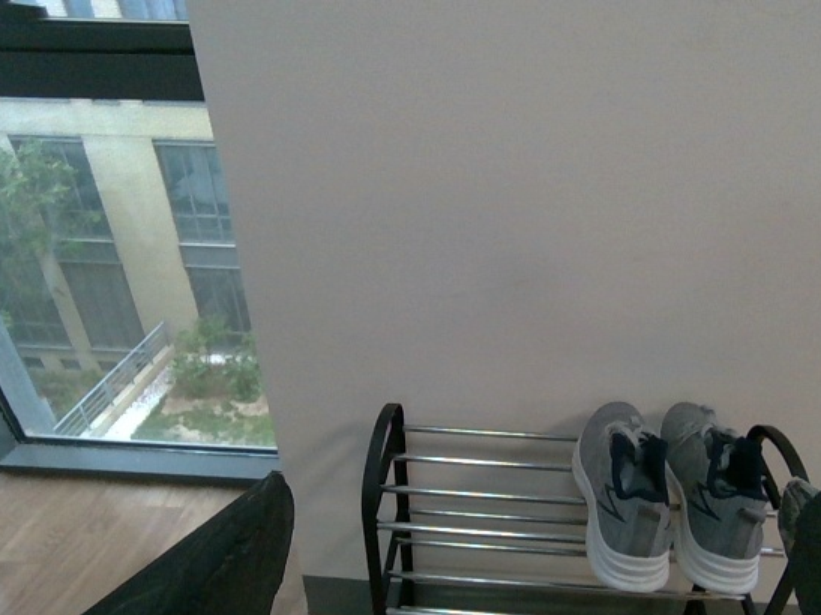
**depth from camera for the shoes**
56.8 centimeters

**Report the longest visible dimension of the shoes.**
20.7 centimeters

